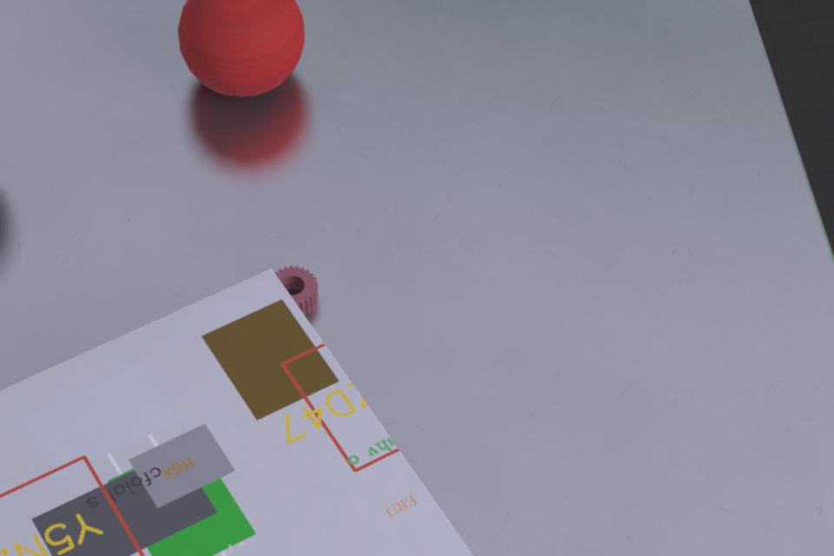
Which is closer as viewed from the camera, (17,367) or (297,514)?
(297,514)

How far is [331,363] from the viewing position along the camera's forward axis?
0.899 m

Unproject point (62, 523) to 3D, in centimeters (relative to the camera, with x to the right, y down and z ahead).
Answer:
(-14.5, 10.1, 84.7)

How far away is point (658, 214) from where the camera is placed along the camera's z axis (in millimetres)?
1028

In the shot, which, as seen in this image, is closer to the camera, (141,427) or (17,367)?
(141,427)

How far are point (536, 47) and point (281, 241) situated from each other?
187mm

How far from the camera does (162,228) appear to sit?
1019 millimetres

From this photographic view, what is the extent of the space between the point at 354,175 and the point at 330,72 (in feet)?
0.239

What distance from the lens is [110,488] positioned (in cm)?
85.8

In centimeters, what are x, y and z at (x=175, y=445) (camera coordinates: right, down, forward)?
(-10.2, 7.1, 87.2)

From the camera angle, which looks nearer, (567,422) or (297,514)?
(297,514)

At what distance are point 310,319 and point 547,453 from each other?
0.134 m

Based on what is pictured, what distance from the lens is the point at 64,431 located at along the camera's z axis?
875mm

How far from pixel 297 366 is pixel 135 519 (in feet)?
0.330

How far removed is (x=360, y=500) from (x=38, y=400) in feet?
0.482

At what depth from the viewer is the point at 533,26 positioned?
3.635 feet

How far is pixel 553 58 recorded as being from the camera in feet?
3.587

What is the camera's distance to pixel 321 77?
3.553 ft

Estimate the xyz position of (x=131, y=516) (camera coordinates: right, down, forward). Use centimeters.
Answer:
(-11.7, 9.8, 85.0)

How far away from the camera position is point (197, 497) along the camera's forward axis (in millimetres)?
856
